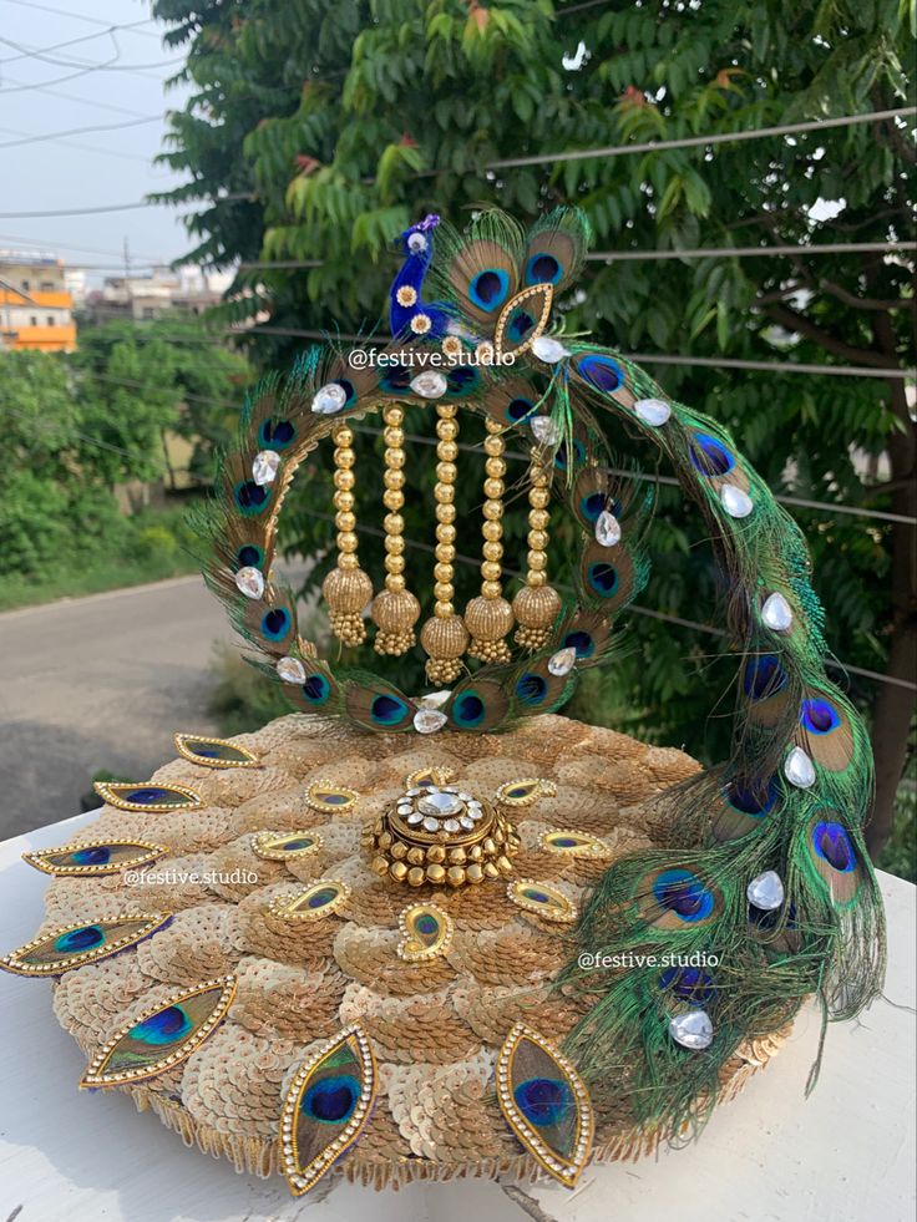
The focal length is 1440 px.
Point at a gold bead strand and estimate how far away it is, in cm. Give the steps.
Pixel: (445, 618)
Edges: (442, 680), (447, 404)
Size in pixels = sqrt((447 - 442)^2 + (680 - 404)^2) = 276 px
Real size ≈ 12.6 cm
Distance from the camera = focal length * real size / size in pixels = 1440 * 12.6 / 276 = 65.7 cm
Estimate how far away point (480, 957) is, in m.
0.534
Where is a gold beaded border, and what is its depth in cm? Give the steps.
Pixel: (346, 1132)
Edges: (290, 1191), (361, 1027)
Size in pixels = sqrt((361 - 290)^2 + (1191 - 1027)^2) = 179 px
Real size ≈ 6.0 cm
Distance from the camera = focal length * real size / size in pixels = 1440 * 6.0 / 179 = 48.3 cm
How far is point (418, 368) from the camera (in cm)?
61.0
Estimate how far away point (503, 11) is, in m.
0.720
